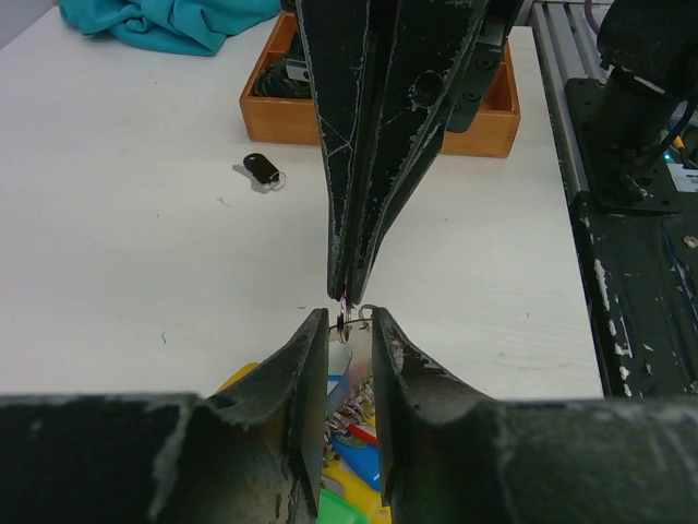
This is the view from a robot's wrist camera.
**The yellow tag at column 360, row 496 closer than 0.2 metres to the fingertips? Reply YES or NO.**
YES.

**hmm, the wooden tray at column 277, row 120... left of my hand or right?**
left

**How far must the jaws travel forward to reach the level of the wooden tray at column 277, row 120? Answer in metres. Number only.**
0.286

